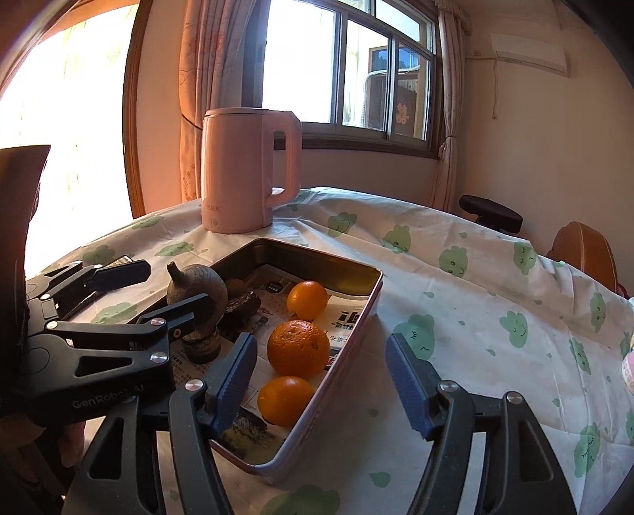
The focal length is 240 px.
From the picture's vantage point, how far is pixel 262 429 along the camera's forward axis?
0.433ft

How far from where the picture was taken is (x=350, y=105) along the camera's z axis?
4.270ft

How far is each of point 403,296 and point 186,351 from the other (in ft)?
0.73

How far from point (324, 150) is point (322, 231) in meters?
1.06

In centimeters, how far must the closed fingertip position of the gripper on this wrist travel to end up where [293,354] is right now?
3.6

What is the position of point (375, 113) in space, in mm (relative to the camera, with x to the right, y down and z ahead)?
(400, -1156, 1451)

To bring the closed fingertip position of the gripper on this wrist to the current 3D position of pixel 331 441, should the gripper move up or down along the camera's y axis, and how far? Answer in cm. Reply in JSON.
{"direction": "down", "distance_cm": 7.1}

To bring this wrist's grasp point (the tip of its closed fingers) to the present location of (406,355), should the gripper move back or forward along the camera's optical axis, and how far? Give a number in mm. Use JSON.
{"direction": "back", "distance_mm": 38}

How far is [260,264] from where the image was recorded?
28.9cm

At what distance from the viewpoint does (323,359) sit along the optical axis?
0.16 m

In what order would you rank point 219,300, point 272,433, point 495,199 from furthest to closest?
1. point 495,199
2. point 219,300
3. point 272,433

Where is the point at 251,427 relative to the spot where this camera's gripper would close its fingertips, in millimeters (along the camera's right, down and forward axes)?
(-46, 65, 3)

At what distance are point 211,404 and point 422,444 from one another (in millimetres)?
140

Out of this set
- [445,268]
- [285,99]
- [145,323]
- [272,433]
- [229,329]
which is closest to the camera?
[145,323]

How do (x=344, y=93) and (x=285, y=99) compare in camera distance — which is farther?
(x=344, y=93)

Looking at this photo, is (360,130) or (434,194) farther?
(434,194)

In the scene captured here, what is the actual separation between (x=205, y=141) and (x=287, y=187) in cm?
16.5

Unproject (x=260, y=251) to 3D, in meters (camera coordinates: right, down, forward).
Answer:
(-0.069, -0.025, 0.279)

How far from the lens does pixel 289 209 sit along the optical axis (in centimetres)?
45.1

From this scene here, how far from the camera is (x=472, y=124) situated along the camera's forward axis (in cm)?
170.3

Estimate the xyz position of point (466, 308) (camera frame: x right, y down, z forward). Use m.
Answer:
(0.174, 0.042, 0.248)

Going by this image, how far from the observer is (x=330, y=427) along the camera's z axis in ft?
0.45

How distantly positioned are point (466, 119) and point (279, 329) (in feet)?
8.74

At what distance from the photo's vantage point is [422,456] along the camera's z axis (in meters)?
0.12

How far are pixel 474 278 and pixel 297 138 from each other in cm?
33.6

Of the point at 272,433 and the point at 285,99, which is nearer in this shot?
the point at 272,433

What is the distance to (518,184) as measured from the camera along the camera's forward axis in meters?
1.57
